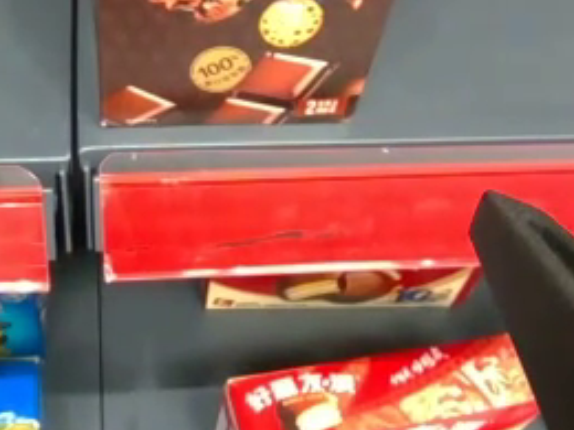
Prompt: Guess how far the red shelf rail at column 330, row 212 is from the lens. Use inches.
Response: 10.4 inches

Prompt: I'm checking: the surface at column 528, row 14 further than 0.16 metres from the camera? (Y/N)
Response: Y

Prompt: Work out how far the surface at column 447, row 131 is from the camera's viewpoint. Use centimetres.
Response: 27.3 centimetres

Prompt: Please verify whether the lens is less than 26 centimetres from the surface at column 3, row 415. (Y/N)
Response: N

